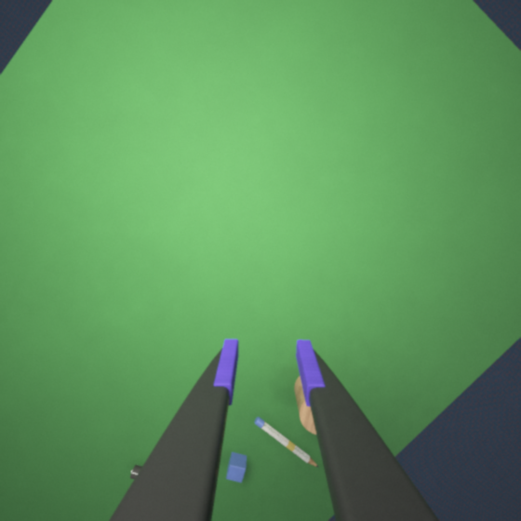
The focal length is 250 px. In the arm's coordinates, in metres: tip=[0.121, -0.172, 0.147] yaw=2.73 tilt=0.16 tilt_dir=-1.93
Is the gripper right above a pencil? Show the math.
Pencil: at (284, 441)
Spot straight below the gripper: (264, 289)
Offset right in the picture ≈ 0.027 m
Offset up in the picture ≈ -0.195 m
Picture right, in the arm's axes = (cos(yaw), sin(yaw)) = (cos(2.73), sin(2.73)) = (-0.916, 0.400)
Picture up, in the arm's axes = (-sin(yaw), cos(yaw)) = (-0.400, -0.916)
Move = offset right × picture right + offset up × picture up = 0.027 × (-0.916, 0.400) + (-0.195) × (-0.400, -0.916) = (0.053, 0.189) m
New position = tip + move = (0.121, -0.172) + (0.053, 0.189) = (0.174, 0.017) m
Length of the move = √(0.053² + 0.189²) = 0.196 m
Lined up (within 0.02 m)? 0.196 ≥ 0.02, so no
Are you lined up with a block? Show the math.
Block: at (236, 467)
Spot straight below the gripper: (264, 289)
Offset right in the picture ≈ -0.032 m
Offset up in the picture ≈ -0.222 m
Picture right, in the arm's axes = (cos(yaw), sin(yaw)) = (cos(2.73), sin(2.73)) = (-0.916, 0.400)
Picture up, in the arm's axes = (-sin(yaw), cos(yaw)) = (-0.400, -0.916)
Move = offset right × picture right + offset up × picture up = -0.032 × (-0.916, 0.400) + (-0.222) × (-0.400, -0.916) = (0.118, 0.191) m
New position = tip + move = (0.121, -0.172) + (0.118, 0.191) = (0.239, 0.019) m
Length of the move = √(0.118² + 0.191²) = 0.225 m
Lined up (within 0.02 m)? 0.225 ≥ 0.02, so no
